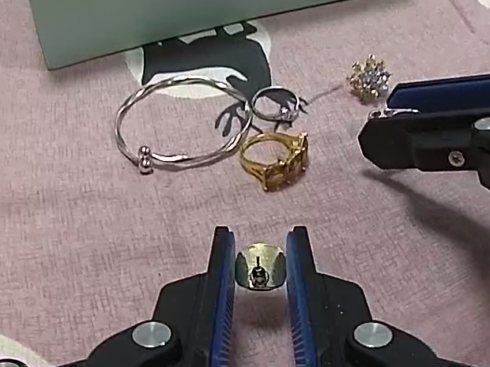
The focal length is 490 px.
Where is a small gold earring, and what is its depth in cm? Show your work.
Location: (264, 265)
Edges: (260, 242), (260, 291)
Span in the image = 291 - 242 = 49 px
Physical span ≈ 1.3 cm
Distance from the camera = focal length · physical span / span in the image = 490 · 1.3 / 49 = 13.0 cm
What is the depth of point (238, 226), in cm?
15.2
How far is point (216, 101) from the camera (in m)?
0.20
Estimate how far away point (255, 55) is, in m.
0.22
